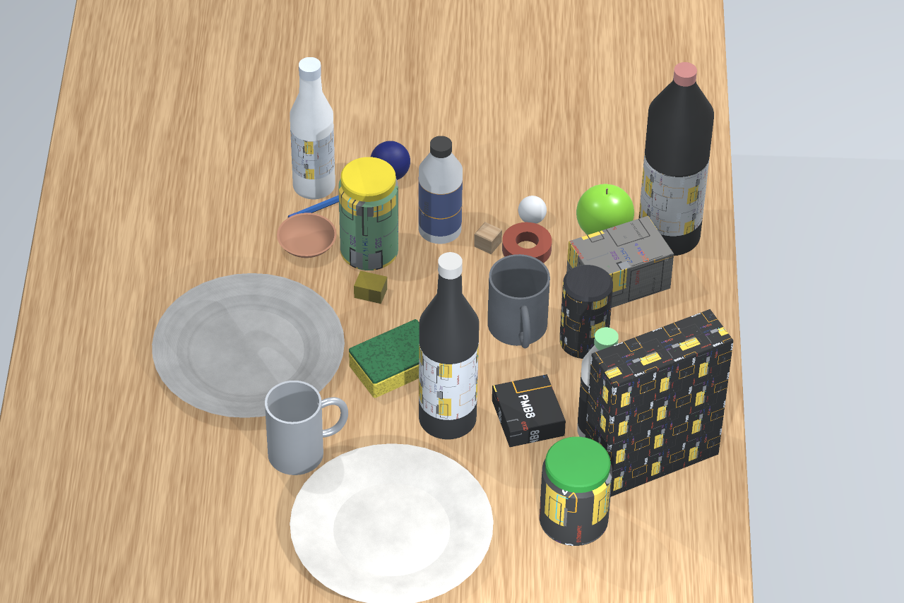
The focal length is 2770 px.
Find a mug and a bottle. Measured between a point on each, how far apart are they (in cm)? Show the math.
Mug: at (518, 300), depth: about 366.4 cm
Bottle: at (312, 135), depth: about 381.7 cm
Gap in the image plane: about 36.1 cm
Depth gap = 381.7 - 366.4 = 15.3 cm
Total distance = sqrt(gap in the image plane^2 + depth gap^2) = sqrt(36.1^2 + 15.3^2) = 39.2 cm
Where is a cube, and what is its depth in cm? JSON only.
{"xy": [488, 238], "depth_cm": 382.6}
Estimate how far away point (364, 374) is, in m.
3.66
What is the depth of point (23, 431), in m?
3.62
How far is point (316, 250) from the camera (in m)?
3.84
